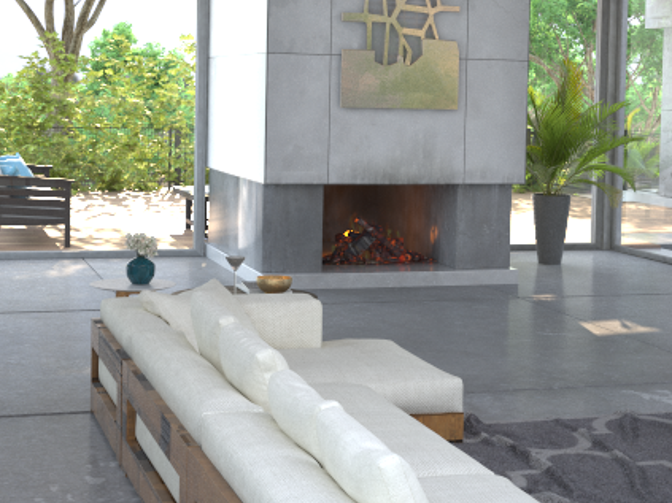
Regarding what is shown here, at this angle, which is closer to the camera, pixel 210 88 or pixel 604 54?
pixel 210 88

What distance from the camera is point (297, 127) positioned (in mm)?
10168

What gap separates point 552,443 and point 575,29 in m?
7.84

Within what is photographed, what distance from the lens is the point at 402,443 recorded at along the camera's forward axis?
4.60 metres

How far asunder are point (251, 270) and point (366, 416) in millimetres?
5661

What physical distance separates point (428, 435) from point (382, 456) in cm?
165

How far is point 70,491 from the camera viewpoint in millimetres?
5150

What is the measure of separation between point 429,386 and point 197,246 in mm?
6635

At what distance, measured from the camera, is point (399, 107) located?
1033cm

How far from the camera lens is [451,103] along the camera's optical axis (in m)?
10.4

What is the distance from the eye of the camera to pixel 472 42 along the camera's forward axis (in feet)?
34.3

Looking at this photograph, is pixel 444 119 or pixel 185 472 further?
pixel 444 119

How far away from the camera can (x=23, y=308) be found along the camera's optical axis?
9229mm

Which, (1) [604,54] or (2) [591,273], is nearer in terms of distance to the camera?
(2) [591,273]

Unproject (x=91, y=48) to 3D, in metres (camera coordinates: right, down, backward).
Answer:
(-2.04, -1.70, -11.80)

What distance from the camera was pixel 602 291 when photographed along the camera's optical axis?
412 inches

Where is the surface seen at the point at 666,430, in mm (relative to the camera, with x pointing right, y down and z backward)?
(1433, 776, -6115)

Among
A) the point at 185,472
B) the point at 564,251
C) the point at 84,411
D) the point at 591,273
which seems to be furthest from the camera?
the point at 564,251

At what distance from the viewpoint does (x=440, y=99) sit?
10.4 metres

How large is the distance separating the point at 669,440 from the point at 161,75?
23.2 feet

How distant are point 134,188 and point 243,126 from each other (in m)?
1.68

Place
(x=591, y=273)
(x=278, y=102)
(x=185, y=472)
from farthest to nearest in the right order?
(x=591, y=273) → (x=278, y=102) → (x=185, y=472)

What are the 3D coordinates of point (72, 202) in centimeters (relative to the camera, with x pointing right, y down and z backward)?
(-220, -42, -1191)
